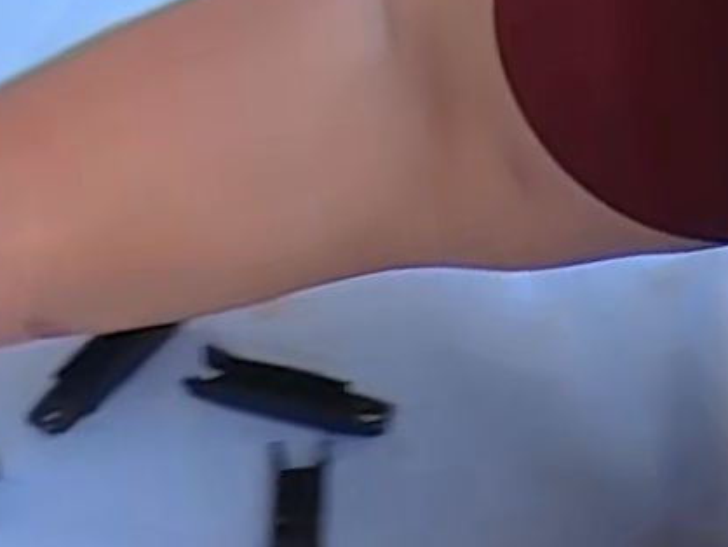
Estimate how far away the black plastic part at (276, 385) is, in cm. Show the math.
Opposite edges: (188, 377), (386, 430)
Actual size ~ 6.4 cm
Apparent size = sqrt((386 - 188)**2 + (430 - 377)**2) = 205 px
Focal length ~ 1120 px
Depth = focal length * actual size / apparent size = 1120 * 6.4 / 205 = 35.0 cm
